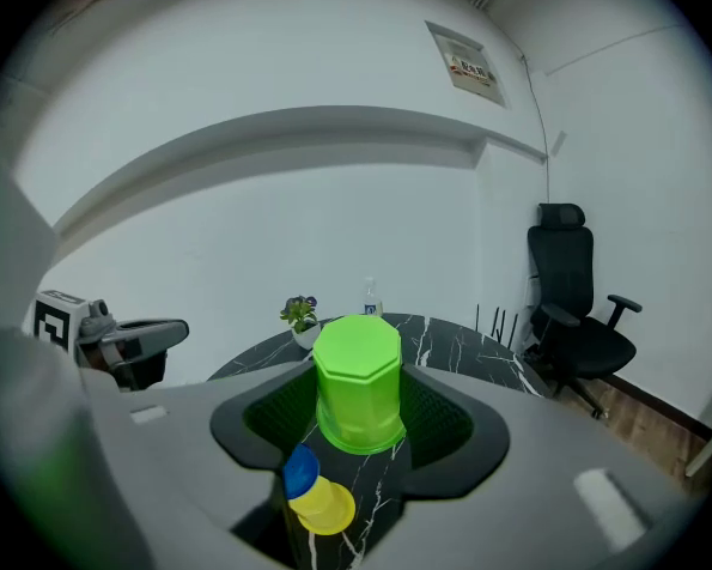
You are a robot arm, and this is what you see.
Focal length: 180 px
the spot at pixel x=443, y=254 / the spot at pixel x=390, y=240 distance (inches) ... 11.4
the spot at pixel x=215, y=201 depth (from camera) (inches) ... 22.1
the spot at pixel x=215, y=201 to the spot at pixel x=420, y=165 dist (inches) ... 34.5
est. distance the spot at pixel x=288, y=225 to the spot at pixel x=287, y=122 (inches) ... 15.2
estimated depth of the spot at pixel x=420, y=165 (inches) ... 27.2
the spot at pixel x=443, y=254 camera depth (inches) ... 32.0
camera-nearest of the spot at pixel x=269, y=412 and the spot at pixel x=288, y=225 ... spot at pixel x=269, y=412
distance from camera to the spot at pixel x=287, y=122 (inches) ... 19.0
